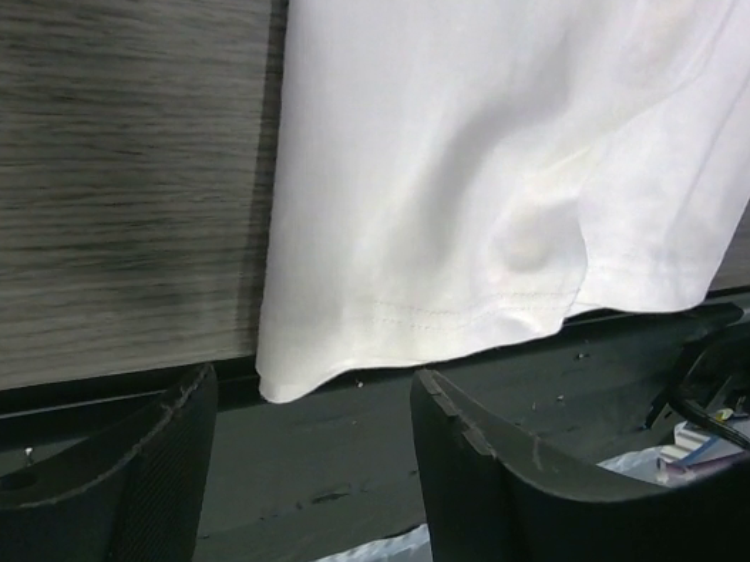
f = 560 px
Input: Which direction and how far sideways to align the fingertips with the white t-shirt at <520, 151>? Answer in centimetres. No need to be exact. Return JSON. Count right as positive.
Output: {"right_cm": 6}
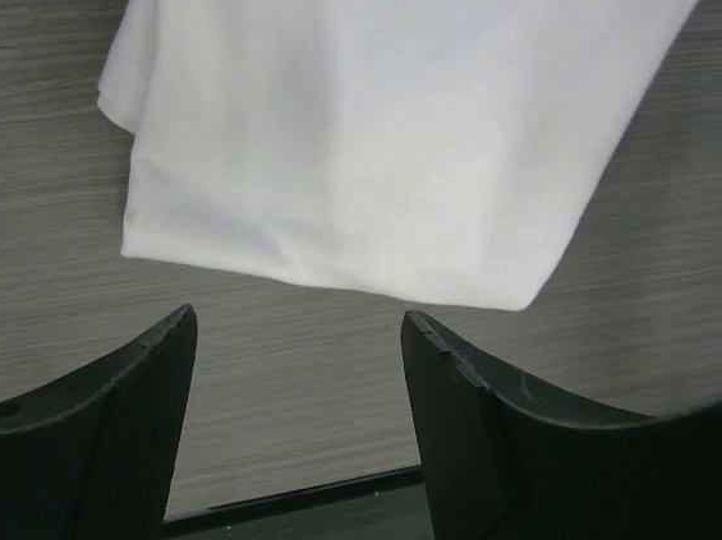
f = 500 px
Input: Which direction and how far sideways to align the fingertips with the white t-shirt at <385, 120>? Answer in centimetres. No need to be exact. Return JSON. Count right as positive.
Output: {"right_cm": 3}
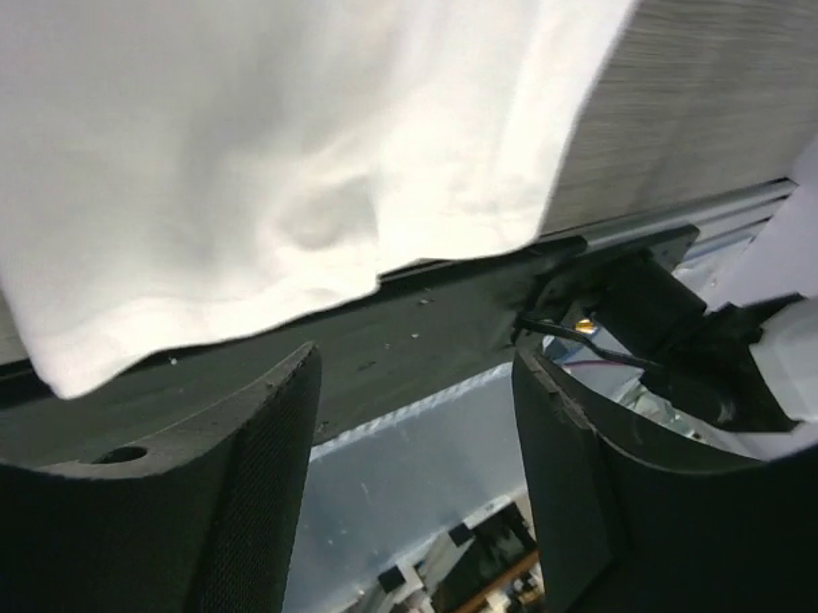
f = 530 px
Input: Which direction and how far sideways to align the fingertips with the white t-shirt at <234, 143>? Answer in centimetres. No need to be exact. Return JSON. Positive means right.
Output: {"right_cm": -6}
